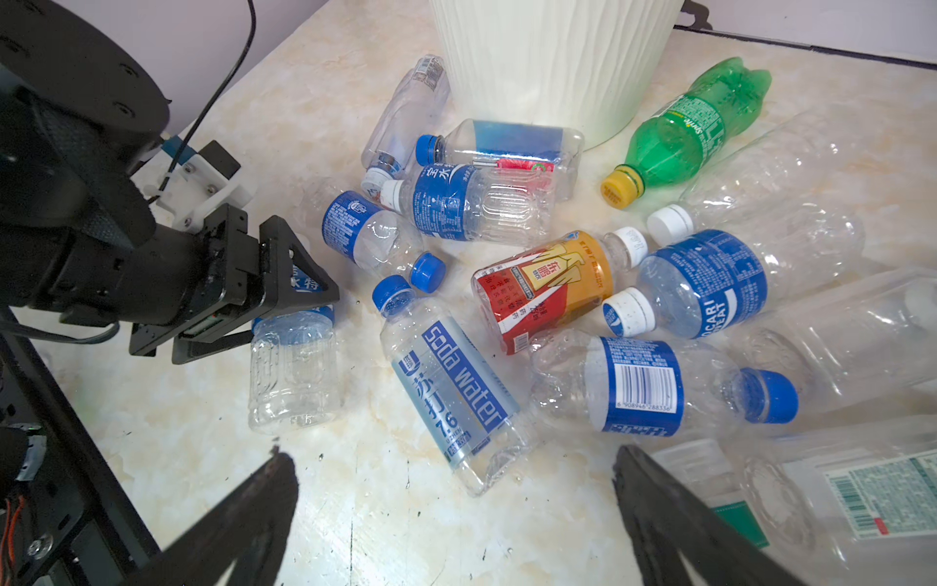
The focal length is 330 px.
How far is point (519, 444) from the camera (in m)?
0.19
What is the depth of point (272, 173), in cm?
42.2
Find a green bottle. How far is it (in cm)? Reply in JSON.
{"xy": [684, 133], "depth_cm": 26.9}
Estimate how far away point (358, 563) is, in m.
0.23
